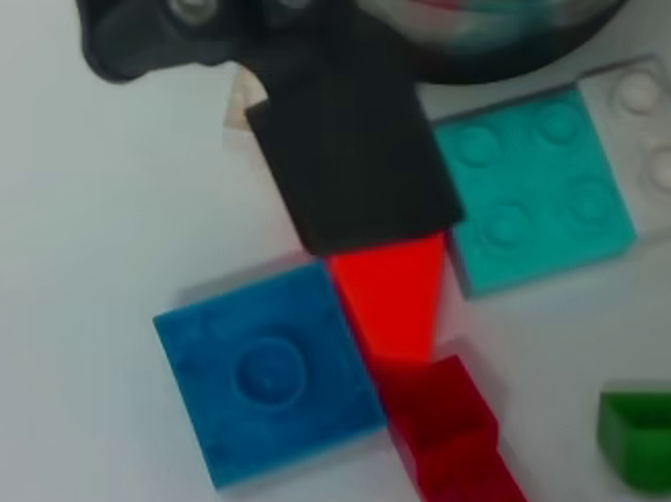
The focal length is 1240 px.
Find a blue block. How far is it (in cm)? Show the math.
Position in the image: (266, 365)
Endpoints: (239, 290), (301, 458)
Apparent size = sqrt((301 - 239)**2 + (458 - 290)**2) = 179 px
Actual size ~ 3.1 cm
Depth = focal length * actual size / apparent size = 1240 * 3.1 / 179 = 21.5 cm
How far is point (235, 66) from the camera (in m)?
0.23
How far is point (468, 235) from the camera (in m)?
0.22
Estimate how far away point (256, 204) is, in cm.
22.9
